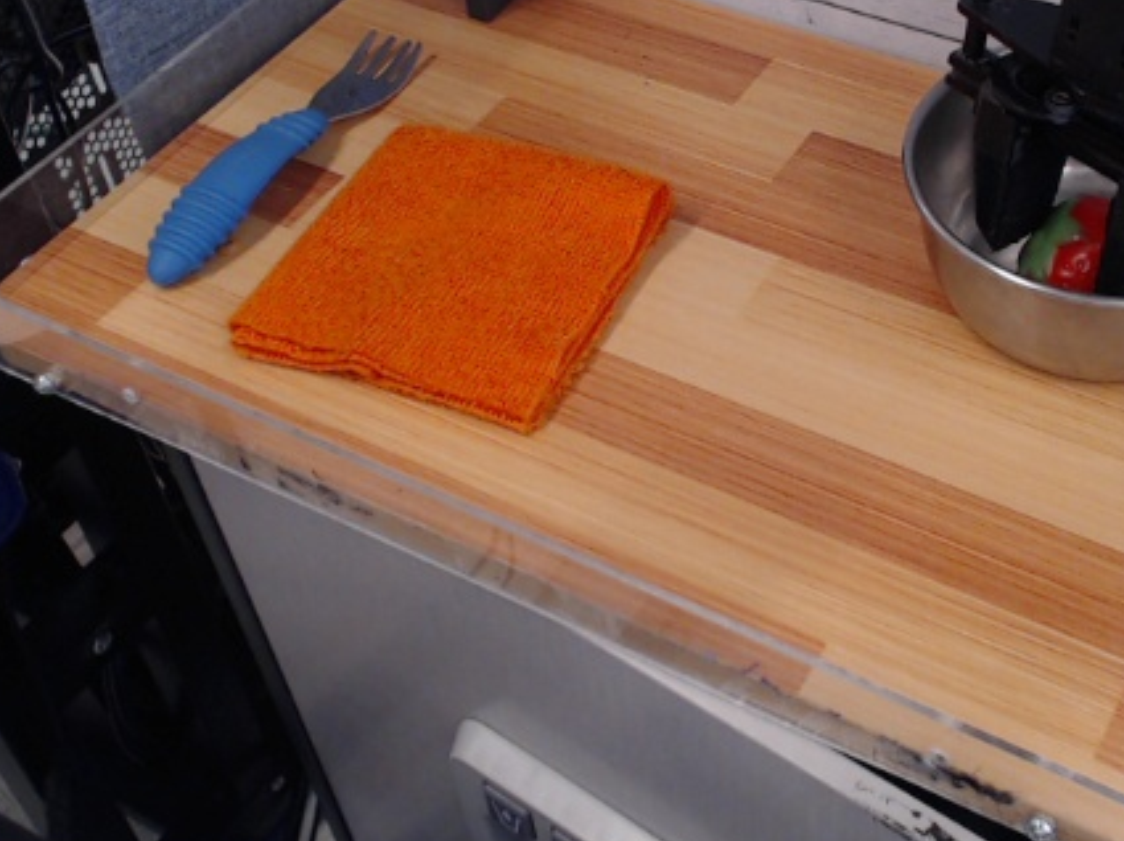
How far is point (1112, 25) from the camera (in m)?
0.394
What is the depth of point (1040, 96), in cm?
43.6
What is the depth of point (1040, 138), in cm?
44.5
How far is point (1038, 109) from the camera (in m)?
0.434
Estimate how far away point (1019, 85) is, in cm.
43.2
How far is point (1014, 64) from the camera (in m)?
0.433
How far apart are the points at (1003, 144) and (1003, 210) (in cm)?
2.3
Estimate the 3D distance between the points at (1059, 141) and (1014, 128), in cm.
1.3
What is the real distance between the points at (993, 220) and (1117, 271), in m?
0.044
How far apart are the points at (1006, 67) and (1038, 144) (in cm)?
2.4
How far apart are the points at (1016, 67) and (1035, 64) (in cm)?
0.5
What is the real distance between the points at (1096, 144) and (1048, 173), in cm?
3.6
